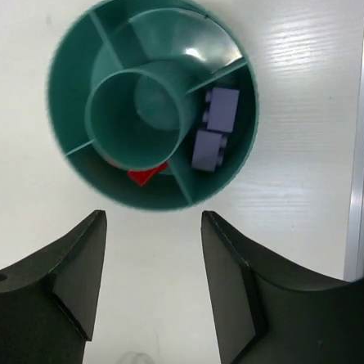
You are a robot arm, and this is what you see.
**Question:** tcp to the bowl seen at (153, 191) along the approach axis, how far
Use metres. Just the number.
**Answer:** 0.079

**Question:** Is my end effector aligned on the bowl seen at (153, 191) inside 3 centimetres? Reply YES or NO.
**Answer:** NO

